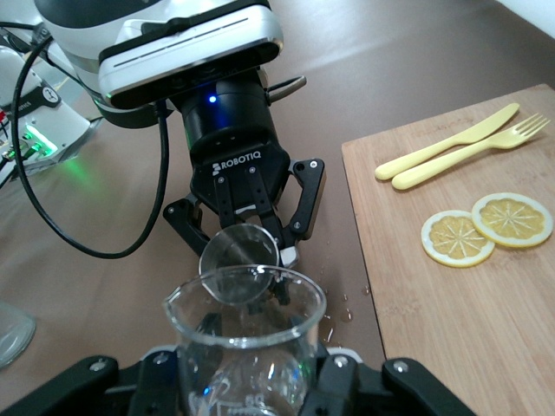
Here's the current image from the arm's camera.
**Question:** Depth reading at the point at (62,315)? Answer in a sentence.
**Answer:** Relative to the camera, the point at (62,315) sits at a depth of 44.2 cm.

**Question:** Depth reading at the point at (189,118)? Answer in a sentence.
**Answer:** Relative to the camera, the point at (189,118) sits at a depth of 23.5 cm.

**Question:** Depth reading at the point at (77,46)? Answer in a sentence.
**Answer:** Relative to the camera, the point at (77,46) sits at a depth of 22.6 cm.

**Question:** Depth reading at the point at (165,274)? Answer in a sentence.
**Answer:** Relative to the camera, the point at (165,274) sits at a depth of 42.1 cm.

**Question:** Depth reading at the point at (223,250)? Answer in a sentence.
**Answer:** Relative to the camera, the point at (223,250) sits at a depth of 20.8 cm.

